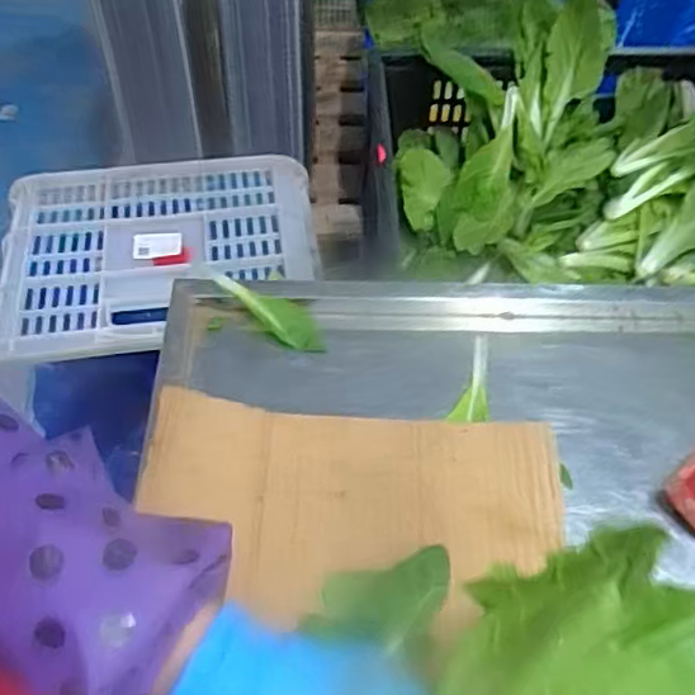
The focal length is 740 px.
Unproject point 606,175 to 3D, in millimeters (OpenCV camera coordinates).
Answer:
(292, -194, 848)

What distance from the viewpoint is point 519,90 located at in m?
0.878

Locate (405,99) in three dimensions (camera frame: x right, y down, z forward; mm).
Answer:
(71, -308, 925)

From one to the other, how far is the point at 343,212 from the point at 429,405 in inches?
44.25

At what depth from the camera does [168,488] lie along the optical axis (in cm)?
47.5

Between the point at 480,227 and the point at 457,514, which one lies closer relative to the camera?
the point at 457,514

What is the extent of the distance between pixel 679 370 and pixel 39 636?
0.491 meters

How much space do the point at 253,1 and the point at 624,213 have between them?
94.3cm

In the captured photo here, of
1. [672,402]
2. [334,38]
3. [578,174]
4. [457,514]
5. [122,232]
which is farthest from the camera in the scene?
[334,38]

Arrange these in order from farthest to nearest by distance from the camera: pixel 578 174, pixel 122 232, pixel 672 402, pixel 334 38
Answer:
pixel 334 38, pixel 122 232, pixel 578 174, pixel 672 402

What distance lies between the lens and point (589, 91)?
34.14 inches

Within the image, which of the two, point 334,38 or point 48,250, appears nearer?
point 48,250

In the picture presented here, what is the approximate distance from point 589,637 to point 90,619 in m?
0.188

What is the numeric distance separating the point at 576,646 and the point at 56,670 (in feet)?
0.642

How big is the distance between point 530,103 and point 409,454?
53.9 cm

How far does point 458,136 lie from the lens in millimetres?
973

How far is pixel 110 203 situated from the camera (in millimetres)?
946

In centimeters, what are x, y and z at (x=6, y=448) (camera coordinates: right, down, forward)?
(-15.3, 4.5, 32.4)

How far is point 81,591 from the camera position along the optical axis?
0.280 metres

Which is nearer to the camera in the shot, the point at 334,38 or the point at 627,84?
the point at 627,84

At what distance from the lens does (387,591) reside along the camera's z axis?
1.500 feet

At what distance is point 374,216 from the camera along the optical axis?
1.569 metres

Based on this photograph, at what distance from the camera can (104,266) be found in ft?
2.924
